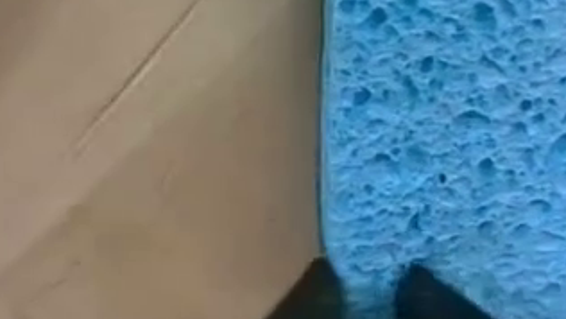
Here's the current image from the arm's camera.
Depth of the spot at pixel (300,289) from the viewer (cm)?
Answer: Maybe 9.0 centimetres.
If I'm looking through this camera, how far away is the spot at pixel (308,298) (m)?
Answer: I'd estimate 0.086 metres.
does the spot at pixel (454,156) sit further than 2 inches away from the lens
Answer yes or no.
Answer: yes
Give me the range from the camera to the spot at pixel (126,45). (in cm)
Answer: Approximately 9.8 centimetres.
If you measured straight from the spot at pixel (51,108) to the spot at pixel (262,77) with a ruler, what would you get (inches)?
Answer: 1.4 inches
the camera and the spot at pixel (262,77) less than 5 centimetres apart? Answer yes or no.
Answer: no
